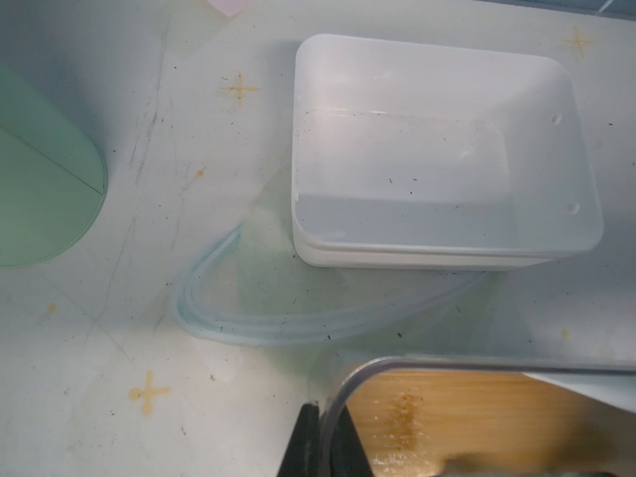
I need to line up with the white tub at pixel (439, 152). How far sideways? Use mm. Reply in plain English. Should be 96 mm to the right.
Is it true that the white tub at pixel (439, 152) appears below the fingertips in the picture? No.
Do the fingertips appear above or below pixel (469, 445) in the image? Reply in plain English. In the image, the fingertips are above pixel (469, 445).
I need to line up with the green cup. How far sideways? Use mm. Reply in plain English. Should be 152 mm to the left.
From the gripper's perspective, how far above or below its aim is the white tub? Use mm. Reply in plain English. Around 59 mm up, I think.
